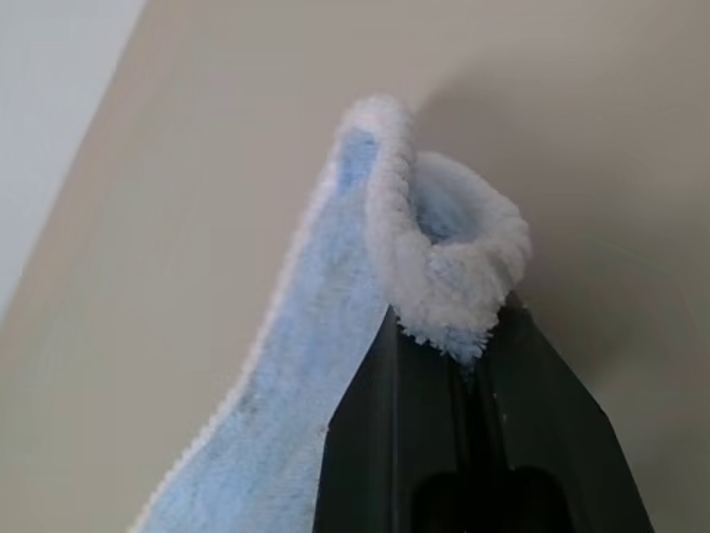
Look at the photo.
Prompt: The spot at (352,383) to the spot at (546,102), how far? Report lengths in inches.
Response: 2.5

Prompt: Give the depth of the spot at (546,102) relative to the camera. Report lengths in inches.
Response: 3.9

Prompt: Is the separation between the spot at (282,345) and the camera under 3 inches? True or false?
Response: False

